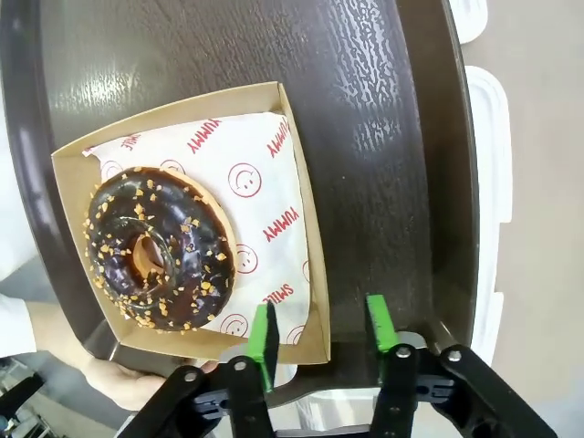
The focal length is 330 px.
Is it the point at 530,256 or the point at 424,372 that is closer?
the point at 424,372

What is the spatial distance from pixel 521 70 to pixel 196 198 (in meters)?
0.385

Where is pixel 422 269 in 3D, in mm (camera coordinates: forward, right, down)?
(203, 85, 30)

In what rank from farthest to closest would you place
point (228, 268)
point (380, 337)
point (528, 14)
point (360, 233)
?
point (528, 14), point (360, 233), point (228, 268), point (380, 337)

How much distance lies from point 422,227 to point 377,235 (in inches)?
1.16

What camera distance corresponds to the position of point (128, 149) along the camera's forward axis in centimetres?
16.9

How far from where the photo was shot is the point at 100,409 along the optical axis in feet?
8.131

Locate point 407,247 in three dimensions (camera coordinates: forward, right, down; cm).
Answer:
(20.1, 7.3, 1.5)

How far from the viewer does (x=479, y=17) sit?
10.47 inches

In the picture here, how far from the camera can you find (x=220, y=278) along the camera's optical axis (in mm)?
153

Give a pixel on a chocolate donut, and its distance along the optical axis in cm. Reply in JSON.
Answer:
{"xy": [161, 247], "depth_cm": 15.0}

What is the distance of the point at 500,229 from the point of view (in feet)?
1.189

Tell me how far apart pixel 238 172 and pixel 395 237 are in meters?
0.106

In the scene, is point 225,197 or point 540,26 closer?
point 225,197

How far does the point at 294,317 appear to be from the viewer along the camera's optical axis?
178 mm

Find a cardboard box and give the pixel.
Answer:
(309, 238)

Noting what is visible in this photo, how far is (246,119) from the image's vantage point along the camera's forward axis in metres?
0.156

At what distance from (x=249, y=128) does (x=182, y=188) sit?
0.142 feet

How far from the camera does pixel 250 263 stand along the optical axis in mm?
166
